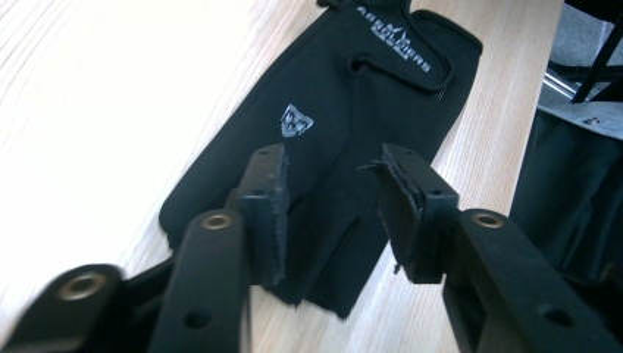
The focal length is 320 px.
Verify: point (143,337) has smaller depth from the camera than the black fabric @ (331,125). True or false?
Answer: True.
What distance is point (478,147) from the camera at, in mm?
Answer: It's roughly 207 mm from the lens.
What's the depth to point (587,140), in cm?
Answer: Roughly 23.8 cm.
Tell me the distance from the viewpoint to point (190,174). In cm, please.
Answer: 15.5 cm, roughly.
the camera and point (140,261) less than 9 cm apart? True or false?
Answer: False.
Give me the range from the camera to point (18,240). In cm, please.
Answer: Around 14.4 cm.
